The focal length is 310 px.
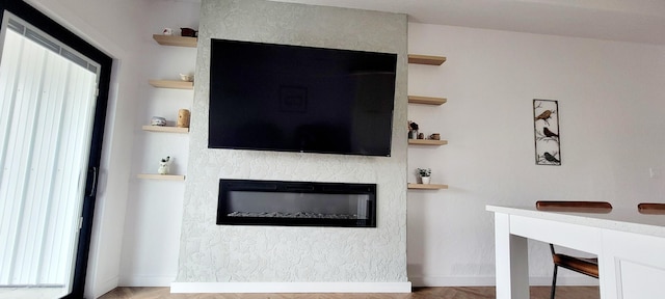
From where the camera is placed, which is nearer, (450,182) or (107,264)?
(107,264)

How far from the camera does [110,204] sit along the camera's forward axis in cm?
251

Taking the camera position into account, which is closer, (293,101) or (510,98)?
(293,101)

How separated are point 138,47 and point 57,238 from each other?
1.70 metres

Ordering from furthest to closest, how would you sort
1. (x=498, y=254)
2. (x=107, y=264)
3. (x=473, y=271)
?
(x=473, y=271)
(x=107, y=264)
(x=498, y=254)

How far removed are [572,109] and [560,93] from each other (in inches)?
8.1

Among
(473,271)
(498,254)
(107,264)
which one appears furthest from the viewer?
(473,271)

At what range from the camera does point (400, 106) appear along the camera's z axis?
295 cm

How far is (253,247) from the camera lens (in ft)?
8.65

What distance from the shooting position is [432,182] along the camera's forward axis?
308 centimetres

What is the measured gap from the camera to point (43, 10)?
1847mm

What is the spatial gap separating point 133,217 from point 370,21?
2.82 metres

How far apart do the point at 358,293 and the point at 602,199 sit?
109 inches

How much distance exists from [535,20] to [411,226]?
240cm

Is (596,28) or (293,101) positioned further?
(596,28)

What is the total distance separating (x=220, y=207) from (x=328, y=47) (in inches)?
68.7

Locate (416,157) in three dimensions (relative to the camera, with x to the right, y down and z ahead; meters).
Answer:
(0.84, 0.08, 3.10)

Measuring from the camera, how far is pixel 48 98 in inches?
78.1

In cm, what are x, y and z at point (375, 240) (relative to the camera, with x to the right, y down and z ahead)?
(38, 81, 276)

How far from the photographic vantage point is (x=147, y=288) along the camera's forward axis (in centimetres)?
264

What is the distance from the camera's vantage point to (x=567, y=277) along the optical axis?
312 centimetres

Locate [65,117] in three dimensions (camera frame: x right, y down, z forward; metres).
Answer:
(-1.84, -0.22, 2.14)

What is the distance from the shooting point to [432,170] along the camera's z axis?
10.2 ft
